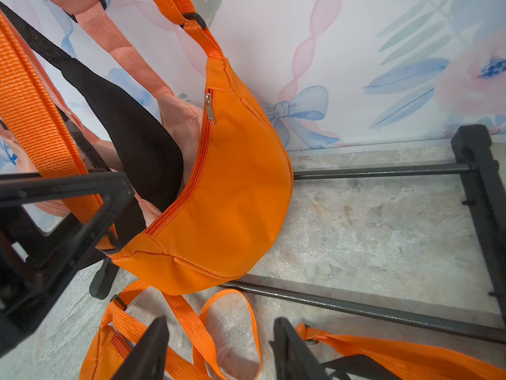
Image vertical correction to aim the fingers at the black buckle located at (192, 15): up
lateral correction for the orange bag located at (209, 237): left
alignment offset from the tool axis to the orange strap located at (189, 375): 4.4 centimetres to the left / 22.4 centimetres down
the pink strap located at (96, 18) horizontal side vs hand: left
the black buckle located at (192, 15) horizontal offset from tool tip: 3.0 centimetres to the left
fingertips to the orange strap located at (189, 375) along approach axis: 10.1 centimetres
